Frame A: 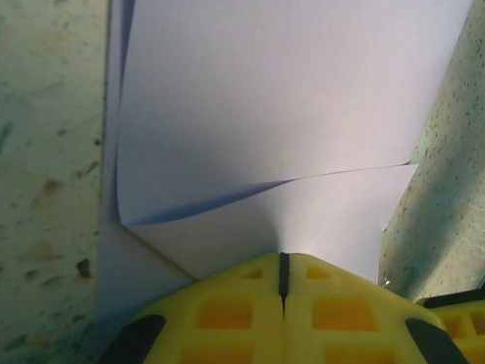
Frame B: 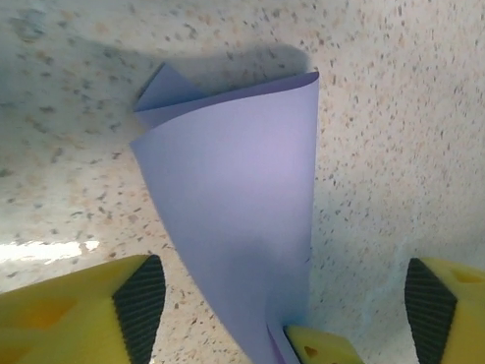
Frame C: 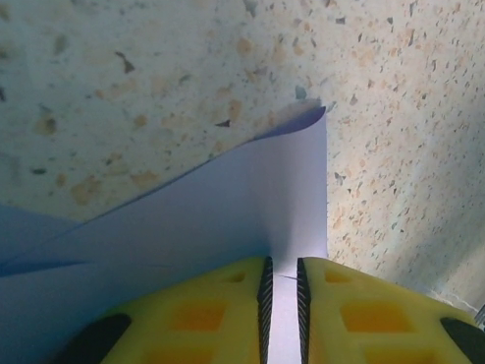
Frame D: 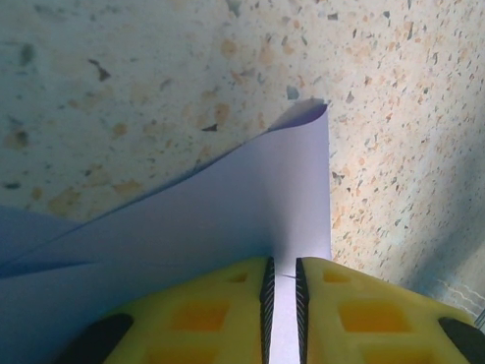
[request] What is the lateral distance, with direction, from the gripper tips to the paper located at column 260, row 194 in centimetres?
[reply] left 0.5 centimeters
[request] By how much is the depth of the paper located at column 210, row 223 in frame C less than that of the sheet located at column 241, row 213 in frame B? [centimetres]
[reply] 8.2 centimeters
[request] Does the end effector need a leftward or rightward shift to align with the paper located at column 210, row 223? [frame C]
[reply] left
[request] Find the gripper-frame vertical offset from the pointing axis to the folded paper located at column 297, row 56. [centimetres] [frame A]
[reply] up 5.2 centimeters
